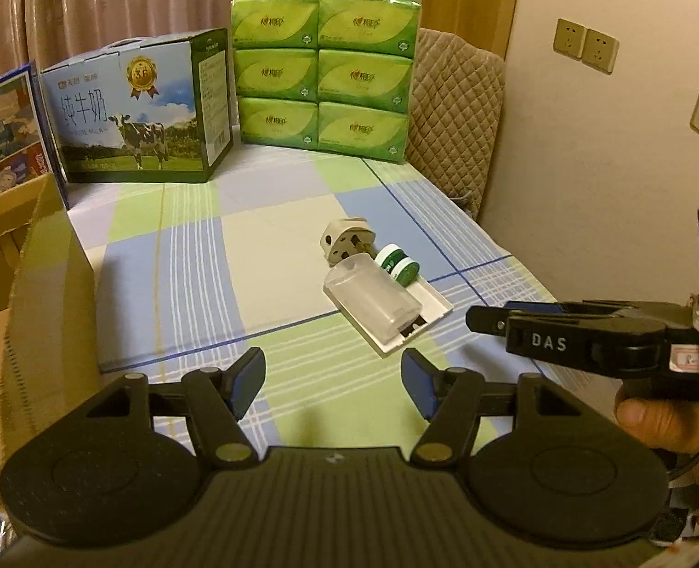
Estimate depth: point (537, 391). Give it in metres. Tell me briefly.
It's roughly 0.083 meters from the lens.
Estimate depth: point (310, 137). Give it in metres. Tell me briefly.
It's roughly 0.488 meters from the lens.
Estimate depth: point (605, 279). Give it in metres. Tell me briefly.
It's roughly 0.668 meters from the lens.
Estimate depth: point (528, 19). Give it in metres. Tell me briefly.
It's roughly 0.582 meters from the lens.
Estimate depth: point (525, 76). Give it in metres. Tell me briefly.
It's roughly 0.679 meters from the lens.
Estimate depth: point (387, 49). Give it in metres. Tell me briefly.
It's roughly 0.374 meters from the lens.
